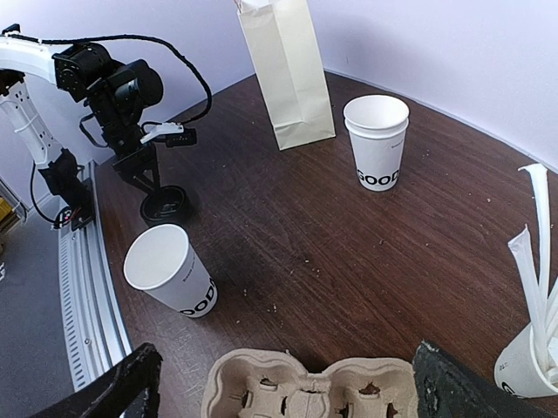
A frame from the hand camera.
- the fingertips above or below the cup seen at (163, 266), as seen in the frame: below
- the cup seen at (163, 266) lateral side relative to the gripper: left
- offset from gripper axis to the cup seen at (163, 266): 0.130 m left / 0.089 m down
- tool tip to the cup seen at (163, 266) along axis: 0.181 m
